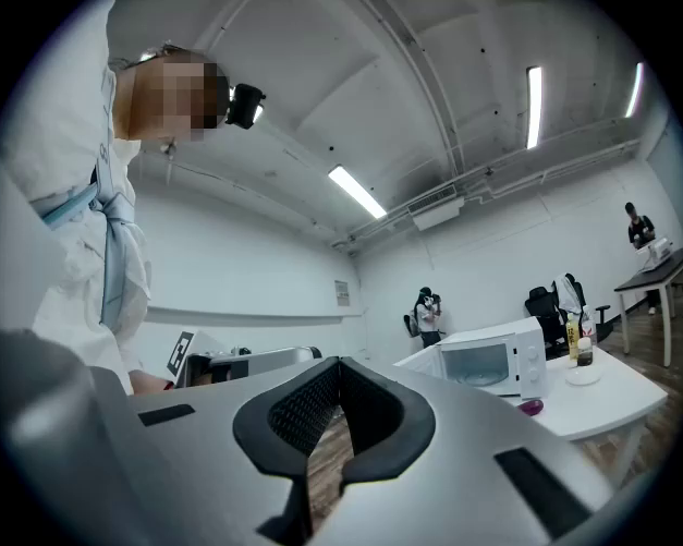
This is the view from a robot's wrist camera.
- what is distance of the surface at (x=223, y=263) to the camera
- ~1.73 metres
- what is distance of the surface at (x=429, y=184) to the camera
- ~2.49 metres
- what is distance of the surface at (x=345, y=266) to the camera
- ~3.56 metres
- what is distance of the surface at (x=429, y=255) to the camera
- ~2.88 metres
- what is distance of the surface at (x=209, y=186) to the camera
- ~1.63 metres
- what is distance of the surface at (x=356, y=128) to the camera
- ~1.56 metres
- How far would I have to move to get from the surface at (x=429, y=184) to the surface at (x=209, y=186) in a straight line?
- ~3.36 metres
- From this vantage point, how far off is the surface at (x=470, y=198)?
- ~2.16 metres
